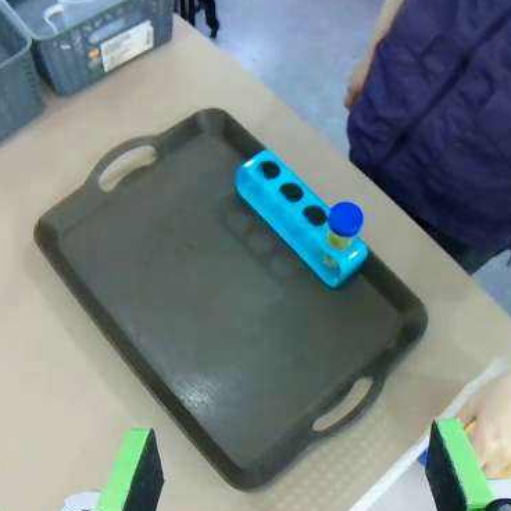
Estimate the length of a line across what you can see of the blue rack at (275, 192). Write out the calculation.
True size ≈ 17.3 cm
Edge pixels: (245, 163), (354, 272)
Size in the image = √((354 - 245)² + (272 - 163)²) = 154 px
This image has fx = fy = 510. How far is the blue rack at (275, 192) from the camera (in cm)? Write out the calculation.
Depth = focal length · true size / size in the image = 510 · 17.3 / 154 = 57.3 cm
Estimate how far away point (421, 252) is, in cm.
60.9
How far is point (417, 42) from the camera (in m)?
0.535
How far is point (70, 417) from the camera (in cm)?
49.3
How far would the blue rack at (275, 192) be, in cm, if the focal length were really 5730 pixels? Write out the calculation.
Depth = focal length · true size / size in the image = 5730 · 17.3 / 154 = 643.7 cm
